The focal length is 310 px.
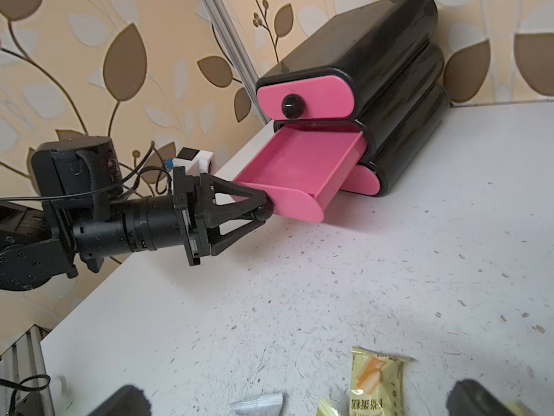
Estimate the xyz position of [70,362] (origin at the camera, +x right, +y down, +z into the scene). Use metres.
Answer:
(-0.341, 0.239, 0.520)

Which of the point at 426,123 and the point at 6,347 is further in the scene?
the point at 6,347

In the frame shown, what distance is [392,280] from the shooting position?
340mm

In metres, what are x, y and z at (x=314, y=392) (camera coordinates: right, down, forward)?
(0.037, 0.167, 0.292)

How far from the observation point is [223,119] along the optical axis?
866mm

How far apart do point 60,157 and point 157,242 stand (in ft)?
0.393

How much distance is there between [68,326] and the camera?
1.999 feet

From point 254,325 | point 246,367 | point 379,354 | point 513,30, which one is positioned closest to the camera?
point 379,354

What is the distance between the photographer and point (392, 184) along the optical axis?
0.436 m

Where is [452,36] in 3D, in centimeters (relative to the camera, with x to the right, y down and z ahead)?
(27.7, -25.0, 49.4)

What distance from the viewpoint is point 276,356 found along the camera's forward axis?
0.341 m

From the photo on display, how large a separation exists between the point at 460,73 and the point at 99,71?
686 millimetres

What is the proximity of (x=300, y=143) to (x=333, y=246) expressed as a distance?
15.9cm

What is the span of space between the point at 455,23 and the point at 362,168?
27.0 centimetres

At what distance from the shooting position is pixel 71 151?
1.022 ft

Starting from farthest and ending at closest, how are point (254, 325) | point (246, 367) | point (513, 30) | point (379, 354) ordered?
point (513, 30) → point (254, 325) → point (246, 367) → point (379, 354)

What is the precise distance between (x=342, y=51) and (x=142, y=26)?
52.8cm

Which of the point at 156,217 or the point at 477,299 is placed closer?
the point at 477,299

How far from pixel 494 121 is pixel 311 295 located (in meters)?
0.361

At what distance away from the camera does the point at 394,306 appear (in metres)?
0.317

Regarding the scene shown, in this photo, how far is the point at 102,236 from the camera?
13.58 inches

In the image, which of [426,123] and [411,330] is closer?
[411,330]

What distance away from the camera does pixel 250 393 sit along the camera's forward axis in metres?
0.323
